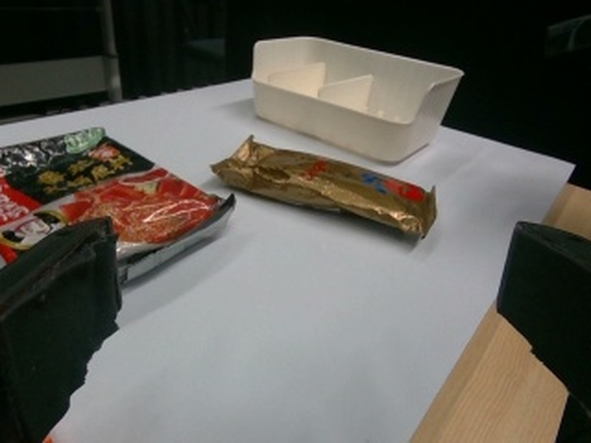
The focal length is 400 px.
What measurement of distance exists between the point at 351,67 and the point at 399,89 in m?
0.076

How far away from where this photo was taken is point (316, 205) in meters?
0.345

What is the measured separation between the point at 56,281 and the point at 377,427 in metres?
0.179

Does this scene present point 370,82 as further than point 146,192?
Yes

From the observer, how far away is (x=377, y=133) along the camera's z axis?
43.9cm

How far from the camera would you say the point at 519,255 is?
0.087 m

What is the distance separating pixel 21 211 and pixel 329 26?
1052mm

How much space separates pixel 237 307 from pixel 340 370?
72 millimetres

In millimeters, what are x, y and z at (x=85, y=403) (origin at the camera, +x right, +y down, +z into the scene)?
(-99, 86, 183)

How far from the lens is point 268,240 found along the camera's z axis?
1.017ft

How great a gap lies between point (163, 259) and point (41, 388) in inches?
7.96

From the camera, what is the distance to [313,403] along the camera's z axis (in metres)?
0.200

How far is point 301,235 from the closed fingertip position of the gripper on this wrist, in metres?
0.208

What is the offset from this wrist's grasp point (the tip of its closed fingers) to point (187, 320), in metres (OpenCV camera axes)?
(-0.067, 0.051, 0.120)

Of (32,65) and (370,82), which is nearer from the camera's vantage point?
(370,82)

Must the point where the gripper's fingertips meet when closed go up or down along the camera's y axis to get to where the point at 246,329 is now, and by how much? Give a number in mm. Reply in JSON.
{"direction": "down", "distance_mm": 56}

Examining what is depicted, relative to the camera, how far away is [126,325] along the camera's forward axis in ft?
0.733

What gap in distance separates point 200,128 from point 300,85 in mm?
153

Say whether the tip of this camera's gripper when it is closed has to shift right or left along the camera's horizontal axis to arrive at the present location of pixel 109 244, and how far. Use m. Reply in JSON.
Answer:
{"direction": "left", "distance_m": 0.039}

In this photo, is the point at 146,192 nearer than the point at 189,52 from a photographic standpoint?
Yes

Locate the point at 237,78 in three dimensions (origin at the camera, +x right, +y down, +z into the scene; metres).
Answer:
(-0.238, -0.582, 1.618)

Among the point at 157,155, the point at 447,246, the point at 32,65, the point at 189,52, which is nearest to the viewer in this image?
the point at 447,246

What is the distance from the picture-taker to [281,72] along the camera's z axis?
521mm

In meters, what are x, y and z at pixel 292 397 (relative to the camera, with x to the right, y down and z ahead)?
(-0.002, 0.089, 0.201)

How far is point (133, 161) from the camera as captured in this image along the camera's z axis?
1.125 ft

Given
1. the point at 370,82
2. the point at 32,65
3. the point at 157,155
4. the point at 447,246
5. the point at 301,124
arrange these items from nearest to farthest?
1. the point at 447,246
2. the point at 157,155
3. the point at 301,124
4. the point at 370,82
5. the point at 32,65

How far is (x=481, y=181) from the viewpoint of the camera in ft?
1.478
